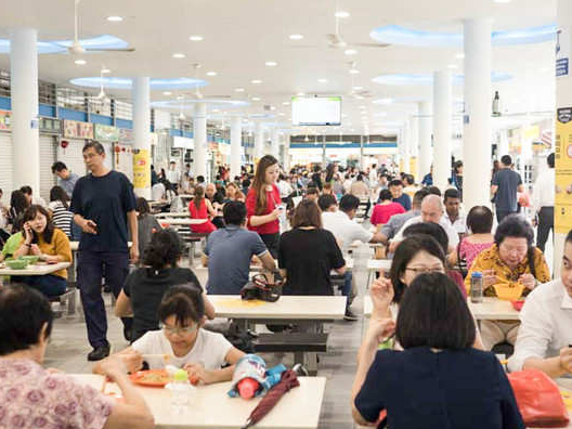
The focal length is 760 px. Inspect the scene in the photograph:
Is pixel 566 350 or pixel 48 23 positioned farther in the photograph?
pixel 48 23

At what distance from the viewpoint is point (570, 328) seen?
345cm

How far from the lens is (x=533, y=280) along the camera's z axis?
4.92m

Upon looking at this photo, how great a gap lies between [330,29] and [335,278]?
6117 millimetres

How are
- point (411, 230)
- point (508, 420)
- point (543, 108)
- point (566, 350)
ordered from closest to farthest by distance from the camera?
point (508, 420)
point (566, 350)
point (411, 230)
point (543, 108)

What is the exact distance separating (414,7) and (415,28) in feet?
10.5

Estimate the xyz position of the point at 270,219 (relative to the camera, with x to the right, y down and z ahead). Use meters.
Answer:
(-0.16, 0.05, 7.80)

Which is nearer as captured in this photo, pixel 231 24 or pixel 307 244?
pixel 307 244

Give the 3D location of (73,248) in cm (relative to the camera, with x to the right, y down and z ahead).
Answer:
(-251, 40, 901)

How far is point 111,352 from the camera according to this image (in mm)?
7152

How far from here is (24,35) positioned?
1243 centimetres

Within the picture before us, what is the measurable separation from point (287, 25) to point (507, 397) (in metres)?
10.4

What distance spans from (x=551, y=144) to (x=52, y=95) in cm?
1415

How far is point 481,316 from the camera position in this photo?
15.1 feet

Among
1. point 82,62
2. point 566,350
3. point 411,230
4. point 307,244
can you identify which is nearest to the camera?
point 566,350

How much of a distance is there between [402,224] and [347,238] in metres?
0.62

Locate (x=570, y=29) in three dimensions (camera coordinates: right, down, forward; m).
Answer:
(2.37, -1.54, 6.31)

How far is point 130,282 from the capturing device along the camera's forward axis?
4.73m

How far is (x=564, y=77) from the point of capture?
20.9 ft

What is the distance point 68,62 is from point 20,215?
6819 mm

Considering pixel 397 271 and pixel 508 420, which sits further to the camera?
pixel 397 271

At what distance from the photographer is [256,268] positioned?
316 inches

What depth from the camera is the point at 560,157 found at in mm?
6471
